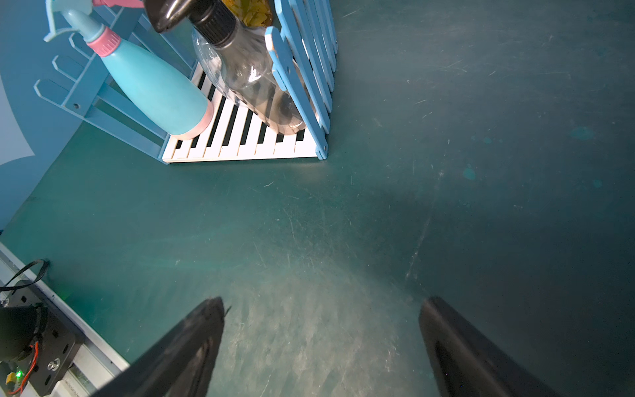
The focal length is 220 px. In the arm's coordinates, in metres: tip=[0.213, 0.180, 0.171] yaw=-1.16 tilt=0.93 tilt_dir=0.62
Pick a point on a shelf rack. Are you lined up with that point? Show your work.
Shelf rack: at (241, 143)
Going straight down, the gripper lands at: (357, 310)
Gap right in the image ≈ -0.166 m
Gap up in the image ≈ 0.218 m
Image right, in the arm's axes = (cos(yaw), sin(yaw)) = (cos(-1.16), sin(-1.16)) = (0.399, -0.917)
Image up, in the arm's axes = (-sin(yaw), cos(yaw)) = (0.917, 0.399)
Move = gap right × image right + gap up × image up = -0.166 × (0.399, -0.917) + 0.218 × (0.917, 0.399) = (0.134, 0.239) m
New position = tip + move = (0.213, 0.180) + (0.134, 0.239) = (0.347, 0.419) m
Distance to move = √(0.134² + 0.239²) = 0.274 m
Lined up (within 0.02 m)? 0.274 ≥ 0.02, so no
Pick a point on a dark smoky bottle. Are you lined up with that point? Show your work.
Dark smoky bottle: at (251, 79)
Going straight down, the gripper lands at: (357, 310)
Gap right in the image ≈ -0.090 m
Gap up in the image ≈ 0.215 m
Image right, in the arm's axes = (cos(yaw), sin(yaw)) = (cos(-1.16), sin(-1.16)) = (0.399, -0.917)
Image up, in the arm's axes = (-sin(yaw), cos(yaw)) = (0.917, 0.399)
Move = gap right × image right + gap up × image up = -0.090 × (0.399, -0.917) + 0.215 × (0.917, 0.399) = (0.161, 0.168) m
New position = tip + move = (0.213, 0.180) + (0.161, 0.168) = (0.374, 0.348) m
Distance to move = √(0.161² + 0.168²) = 0.233 m
Lined up (within 0.02 m)? 0.233 ≥ 0.02, so no
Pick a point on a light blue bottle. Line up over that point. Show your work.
Light blue bottle: at (154, 92)
Going straight down, the gripper lands at: (357, 310)
Gap right in the image ≈ -0.250 m
Gap up in the image ≈ 0.250 m
Image right, in the arm's axes = (cos(yaw), sin(yaw)) = (cos(-1.16), sin(-1.16)) = (0.399, -0.917)
Image up, in the arm's axes = (-sin(yaw), cos(yaw)) = (0.917, 0.399)
Move = gap right × image right + gap up × image up = -0.250 × (0.399, -0.917) + 0.250 × (0.917, 0.399) = (0.130, 0.329) m
New position = tip + move = (0.213, 0.180) + (0.130, 0.329) = (0.343, 0.509) m
Distance to move = √(0.130² + 0.329²) = 0.354 m
Already lined up (within 0.02 m)? 0.354 ≥ 0.02, so no
